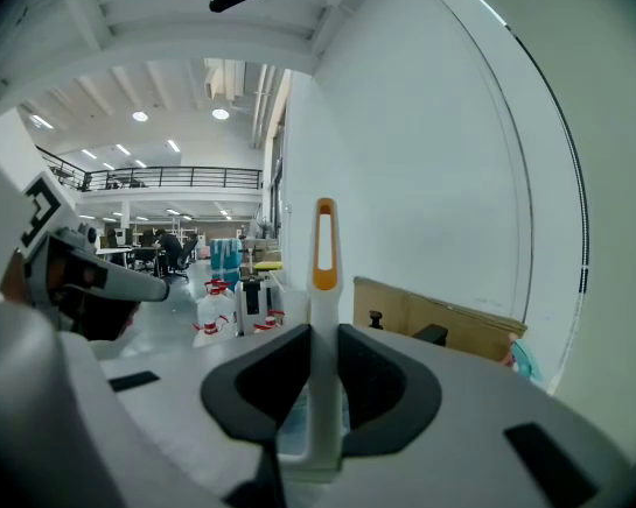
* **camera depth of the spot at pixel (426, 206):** 42.0 centimetres.
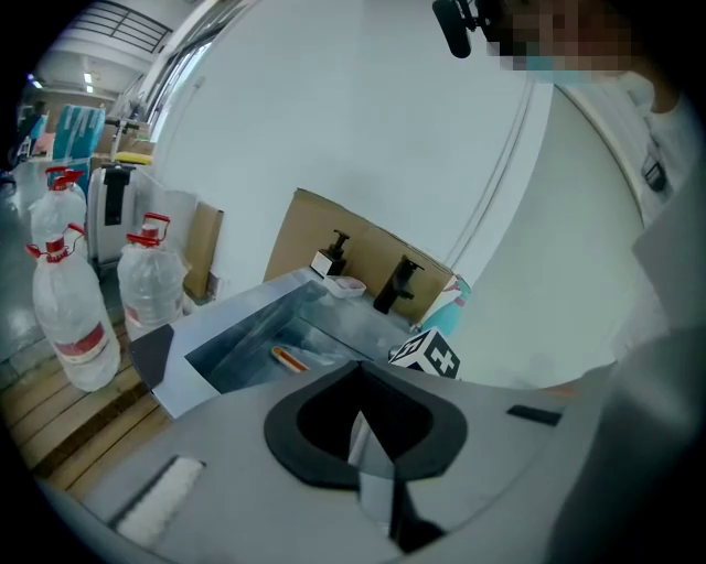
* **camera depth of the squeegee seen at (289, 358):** 31.8 centimetres.
